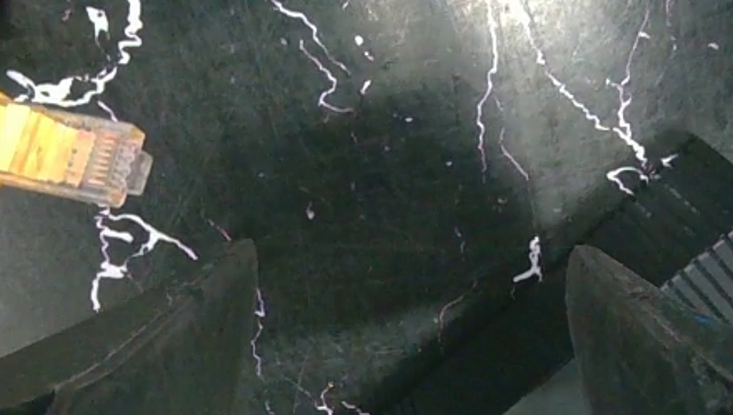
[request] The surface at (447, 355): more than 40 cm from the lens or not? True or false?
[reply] False.
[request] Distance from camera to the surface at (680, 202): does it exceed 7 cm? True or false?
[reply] True.
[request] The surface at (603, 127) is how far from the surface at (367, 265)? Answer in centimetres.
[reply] The distance separating the surface at (367, 265) and the surface at (603, 127) is roughly 5.9 cm.
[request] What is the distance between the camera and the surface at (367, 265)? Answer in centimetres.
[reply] From the lens, the surface at (367, 265) is about 15.9 cm away.
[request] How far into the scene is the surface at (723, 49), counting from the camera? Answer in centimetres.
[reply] The camera is separated from the surface at (723, 49) by 14.6 cm.
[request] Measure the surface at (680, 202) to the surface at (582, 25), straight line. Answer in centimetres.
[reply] Between the surface at (680, 202) and the surface at (582, 25), the distance is 4.4 cm.
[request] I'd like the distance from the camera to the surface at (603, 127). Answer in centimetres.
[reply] The surface at (603, 127) lies at roughly 15.1 cm from the camera.
